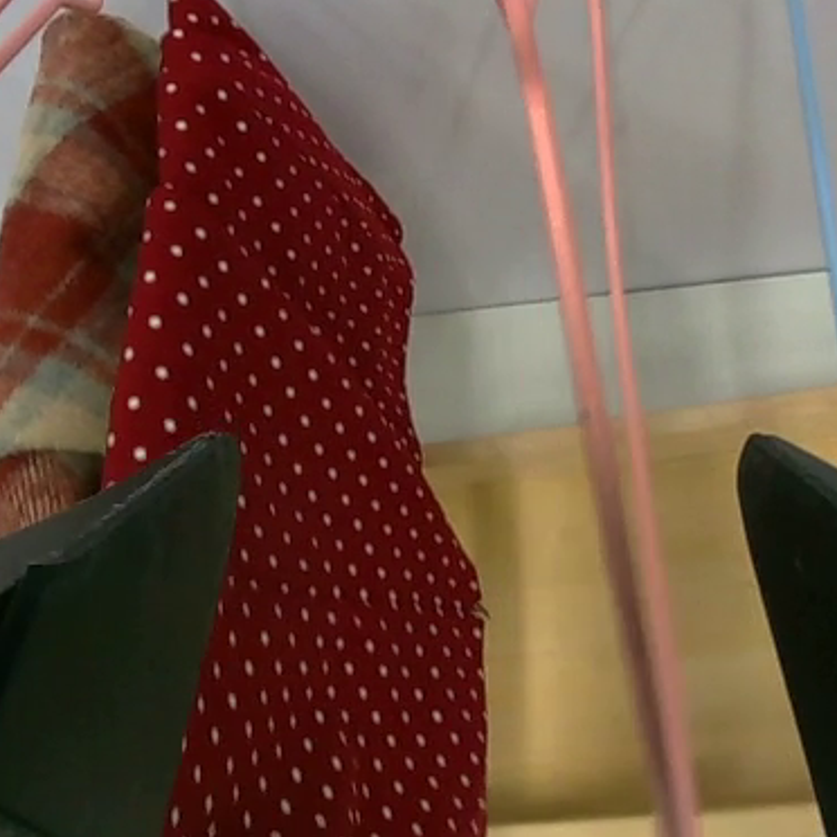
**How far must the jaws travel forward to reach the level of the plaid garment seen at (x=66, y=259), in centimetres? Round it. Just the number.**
12

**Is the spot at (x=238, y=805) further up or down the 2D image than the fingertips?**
down

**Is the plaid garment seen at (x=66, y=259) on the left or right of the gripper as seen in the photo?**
left

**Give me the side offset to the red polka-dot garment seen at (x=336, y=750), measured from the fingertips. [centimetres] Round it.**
5 to the left

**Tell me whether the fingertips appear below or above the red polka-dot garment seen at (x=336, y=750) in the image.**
above

